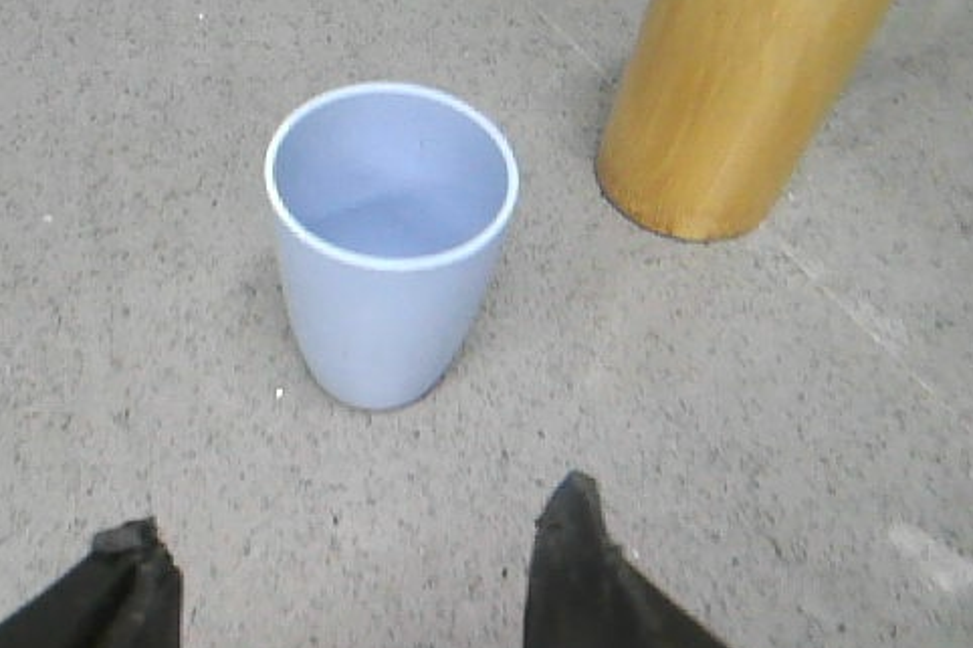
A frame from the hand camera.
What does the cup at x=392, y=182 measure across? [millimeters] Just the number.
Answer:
72
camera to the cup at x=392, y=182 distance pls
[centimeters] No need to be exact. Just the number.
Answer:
35
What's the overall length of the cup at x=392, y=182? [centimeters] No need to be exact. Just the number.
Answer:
11
